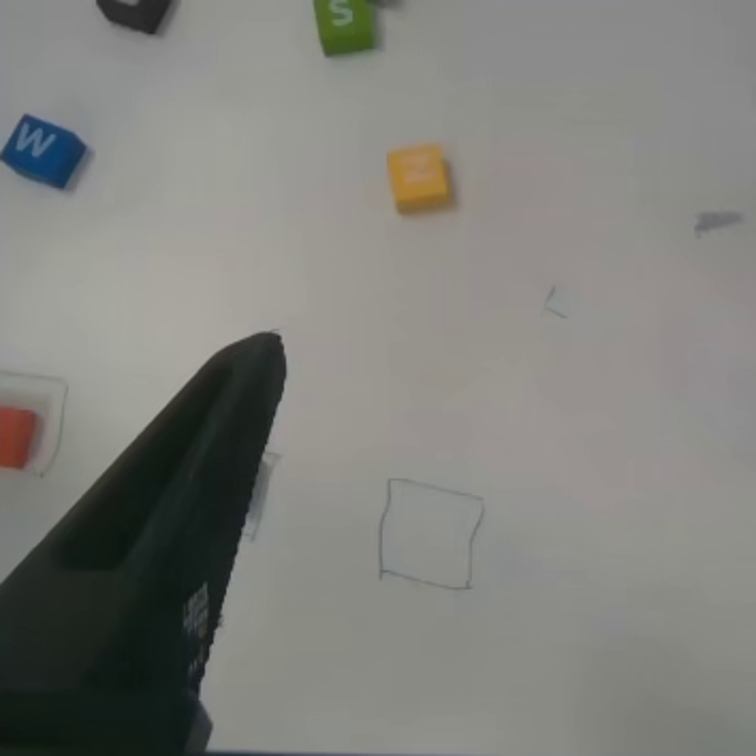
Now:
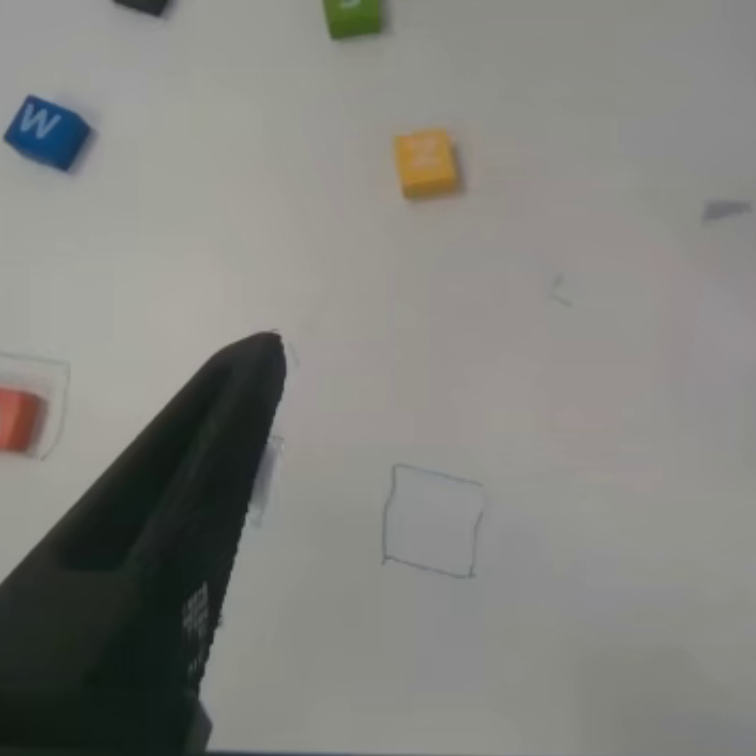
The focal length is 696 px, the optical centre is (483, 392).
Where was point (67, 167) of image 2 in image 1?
[63, 185]
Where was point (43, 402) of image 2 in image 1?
[40, 419]
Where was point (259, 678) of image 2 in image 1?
[256, 692]
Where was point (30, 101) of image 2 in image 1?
[26, 120]
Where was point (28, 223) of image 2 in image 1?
[24, 240]
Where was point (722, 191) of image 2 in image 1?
[714, 201]
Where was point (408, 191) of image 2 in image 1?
[402, 206]
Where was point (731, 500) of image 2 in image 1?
[726, 510]
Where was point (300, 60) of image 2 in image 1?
[293, 77]
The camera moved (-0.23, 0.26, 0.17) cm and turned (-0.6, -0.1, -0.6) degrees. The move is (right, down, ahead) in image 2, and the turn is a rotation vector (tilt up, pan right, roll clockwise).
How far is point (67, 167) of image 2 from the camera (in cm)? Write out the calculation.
In image 1: (63, 185)
Lens distortion: small
Corrected for the turn = (63, 185) rotated by (0.6, 0.1, 0.6) degrees = (66, 173)
Parallax in y = 173 - 167 = 6 px, too small to triangulate
Depth: about 37.4 cm
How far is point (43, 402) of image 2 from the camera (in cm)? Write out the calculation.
In image 1: (40, 419)
Lens distortion: small
Corrected for the turn = (40, 419) rotated by (0.6, 0.1, 0.6) degrees = (42, 407)
Parallax in y = 407 - 402 = 5 px, too small to triangulate
Depth: about 35.4 cm
